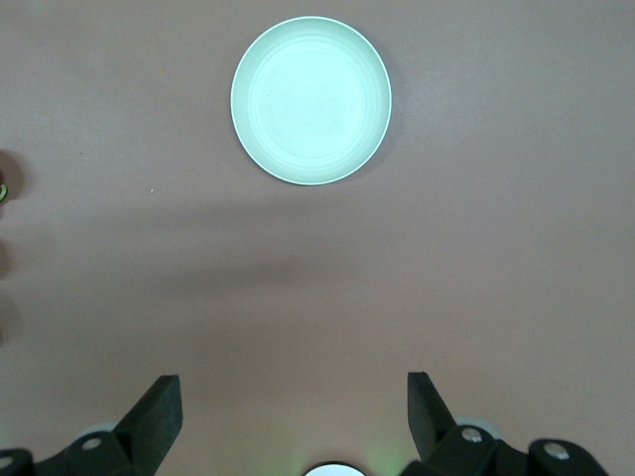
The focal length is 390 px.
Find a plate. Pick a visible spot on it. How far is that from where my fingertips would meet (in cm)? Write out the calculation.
Where the fingertips would meet: pixel (294, 379), depth: about 16.4 cm
Plate: pixel (312, 101), depth: about 55.5 cm
Ahead = object depth - fingertip depth = 55.5 - 16.4 = 39.1 cm
Right of the fingertips: about -0.1 cm
Down from the fingertips: about -25.9 cm
Total distance = sqrt(ahead^2 + right^2 + down^2) = sqrt(39.1^2 + (-0.1)^2 + (-25.9)^2) = 46.9 cm
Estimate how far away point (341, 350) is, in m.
0.652
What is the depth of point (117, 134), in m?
0.580
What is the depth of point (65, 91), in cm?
56.7
